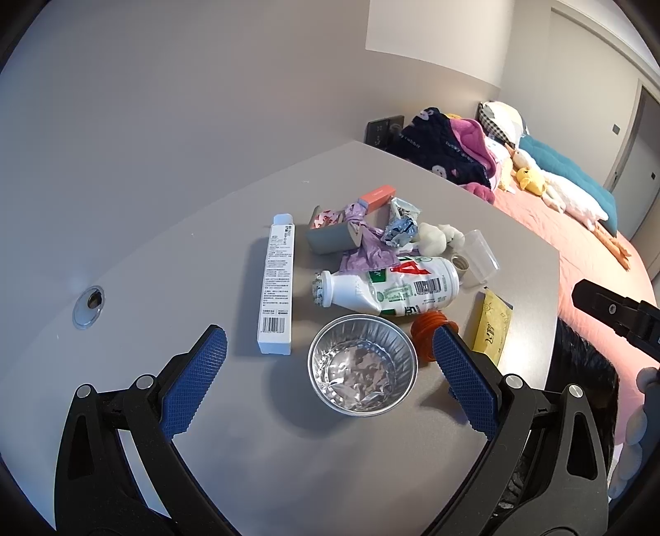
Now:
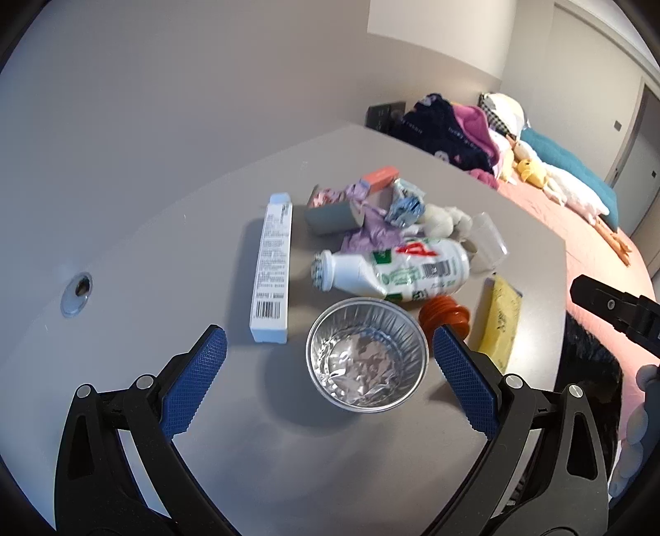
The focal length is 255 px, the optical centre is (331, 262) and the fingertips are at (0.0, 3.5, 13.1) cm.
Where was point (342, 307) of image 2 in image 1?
[341, 322]
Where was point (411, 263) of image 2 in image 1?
[404, 281]
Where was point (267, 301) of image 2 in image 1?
[273, 317]
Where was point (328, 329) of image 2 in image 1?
[328, 342]
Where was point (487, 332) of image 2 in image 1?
[476, 344]
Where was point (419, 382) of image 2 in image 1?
[409, 390]
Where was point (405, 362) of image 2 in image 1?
[398, 372]
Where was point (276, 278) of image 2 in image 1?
[280, 296]
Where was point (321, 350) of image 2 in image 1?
[321, 361]
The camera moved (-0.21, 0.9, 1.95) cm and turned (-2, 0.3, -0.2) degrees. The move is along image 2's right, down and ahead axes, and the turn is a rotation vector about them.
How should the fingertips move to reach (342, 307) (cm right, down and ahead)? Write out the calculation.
Same point in image 1: (341, 322)
Lens distortion: small
Without the rotation = (341, 322) rotated by (2, -0.3, 0.2) degrees = (339, 313)
Parallax in y = 313 - 307 = 6 px, too small to triangulate
Depth ≈ 17.7 cm
Right of the camera = (x - centre x) · depth / focal length = (342 - 331) · 17.7 / 255 = 0.8 cm
Down from the camera = (y - centre y) · depth / focal length = (307 - 262) · 17.7 / 255 = 3.1 cm
Offset = (right, down, depth) - fingertips = (0.8, 3.1, 17.7) - (0.0, 3.5, 13.1) = (0.8, -0.4, 4.6) cm
Is that point where the fingertips would close? no
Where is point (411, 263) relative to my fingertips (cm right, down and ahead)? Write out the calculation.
Same point in image 1: (404, 281)
Lens distortion: small
Without the rotation = (404, 281) rotated by (2, -0.3, 0.2) degrees = (402, 272)
Parallax in x = 402 - 411 = -9 px, too small to triangulate
Depth ≈ 20.9 cm
Right of the camera ≈ 6.9 cm
Down from the camera ≈ 0.1 cm
Offset = (right, down, depth) - fingertips = (6.9, 0.1, 20.9) - (0.0, 3.5, 13.1) = (6.9, -3.4, 7.8) cm
Is that point where the fingertips would close? no
